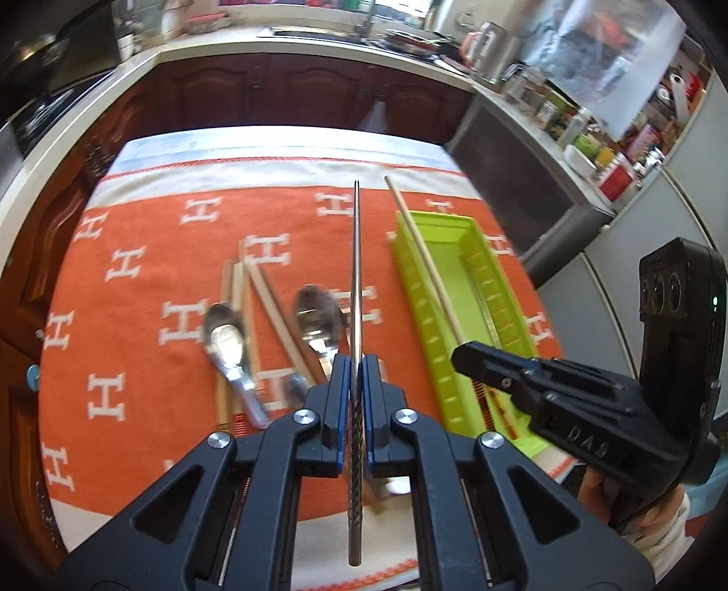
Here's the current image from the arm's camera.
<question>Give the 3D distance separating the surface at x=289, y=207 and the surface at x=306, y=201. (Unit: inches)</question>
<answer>It comes to 1.0 inches.</answer>
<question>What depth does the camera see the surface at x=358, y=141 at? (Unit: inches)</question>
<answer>About 18.9 inches.</answer>
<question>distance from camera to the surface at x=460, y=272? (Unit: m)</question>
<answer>Approximately 0.351 meters.</answer>
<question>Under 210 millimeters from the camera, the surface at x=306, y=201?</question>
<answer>No.</answer>
